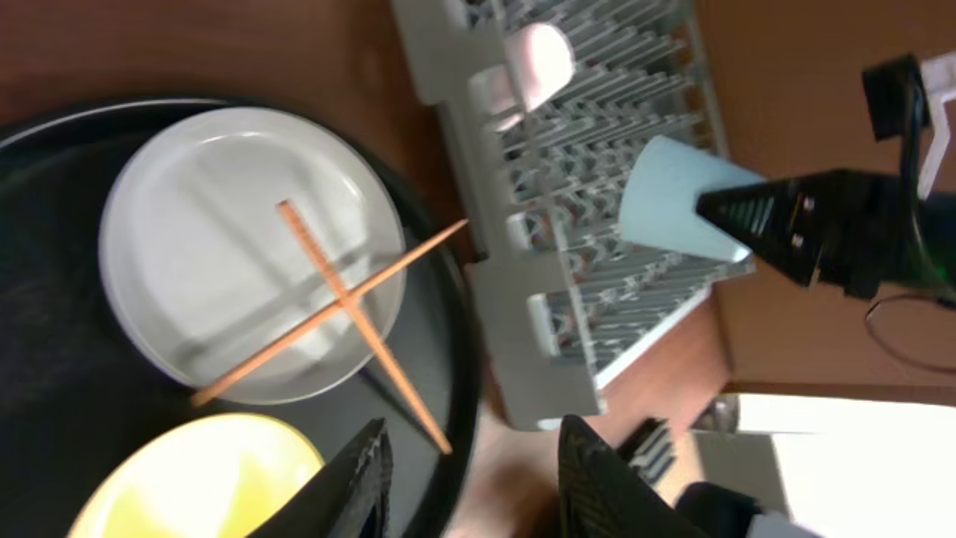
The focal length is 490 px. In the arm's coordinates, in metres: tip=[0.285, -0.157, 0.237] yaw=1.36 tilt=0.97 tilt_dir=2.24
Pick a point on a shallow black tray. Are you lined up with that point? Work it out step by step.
Shallow black tray: pixel (91, 402)
Where the gripper would land if lowered straight down: (173, 400)
Offset right in the image ≈ -0.037 m
Offset up in the image ≈ -0.001 m
Image right, in the arm's axes = (cos(yaw), sin(yaw)) = (cos(1.36), sin(1.36)) = (0.209, 0.978)
Image up, in the arm's axes = (-sin(yaw), cos(yaw)) = (-0.978, 0.209)
Move = offset right × image right + offset up × image up = -0.037 × (0.209, 0.978) + (-0.001) × (-0.978, 0.209) = (-0.007, -0.036) m
New position = tip + move = (0.285, -0.157) + (-0.007, -0.036) = (0.278, -0.193) m
Length of the move = √((-0.007)² + (-0.036)²) = 0.037 m
Lined up (within 0.02 m)? 0.037 ≥ 0.02, so no
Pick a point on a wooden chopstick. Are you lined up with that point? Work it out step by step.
Wooden chopstick: pixel (350, 304)
Where the gripper would land if lowered straight down: (173, 400)
Offset right in the image ≈ 0.089 m
Offset up in the image ≈ 0.063 m
Image right, in the arm's axes = (cos(yaw), sin(yaw)) = (cos(1.36), sin(1.36)) = (0.209, 0.978)
Image up, in the arm's axes = (-sin(yaw), cos(yaw)) = (-0.978, 0.209)
Move = offset right × image right + offset up × image up = 0.089 × (0.209, 0.978) + 0.063 × (-0.978, 0.209) = (-0.043, 0.100) m
New position = tip + move = (0.285, -0.157) + (-0.043, 0.100) = (0.242, -0.057) m
Length of the move = √((-0.043)² + 0.100²) = 0.109 m
Lined up (within 0.02 m)? 0.109 ≥ 0.02, so no
